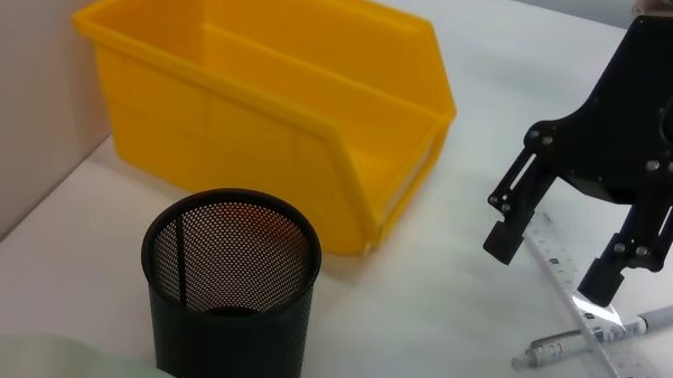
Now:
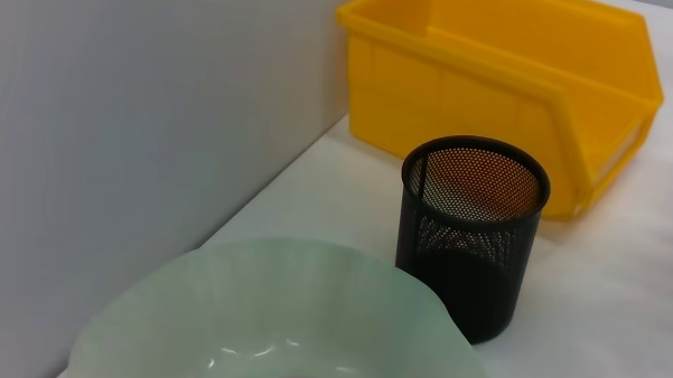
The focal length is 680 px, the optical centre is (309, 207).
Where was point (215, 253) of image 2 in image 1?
out of view
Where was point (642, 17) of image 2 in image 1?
[430, 23]
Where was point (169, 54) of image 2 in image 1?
out of view
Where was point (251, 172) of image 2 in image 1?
out of view
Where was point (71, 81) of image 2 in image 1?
out of view
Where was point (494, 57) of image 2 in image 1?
[279, 62]
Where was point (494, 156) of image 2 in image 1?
[261, 210]
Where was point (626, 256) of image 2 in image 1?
[421, 293]
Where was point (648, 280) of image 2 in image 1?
[443, 321]
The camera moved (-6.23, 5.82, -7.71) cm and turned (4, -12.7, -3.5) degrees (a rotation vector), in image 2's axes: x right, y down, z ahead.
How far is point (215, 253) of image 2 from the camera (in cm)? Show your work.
In image 1: out of view, so can't triangulate
Depth by eye ≈ 40.8 cm
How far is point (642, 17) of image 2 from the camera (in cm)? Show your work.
In image 1: (430, 23)
Lens distortion: small
Without the rotation = (430, 23) rotated by (-4, 12.7, 3.5) degrees = (602, 75)
Parallax in y = 75 - 17 = 58 px
Pixels from centre = 75 - 207 = -132 px
Depth = (focal length · move down - pixels from centre · move ahead) / parallax = (680 · 5.82 - (-132) · (-7.71)) / 58 = (3957.6 - 1017.72) / 58 = 2939.88 / 58 = 50.7 cm
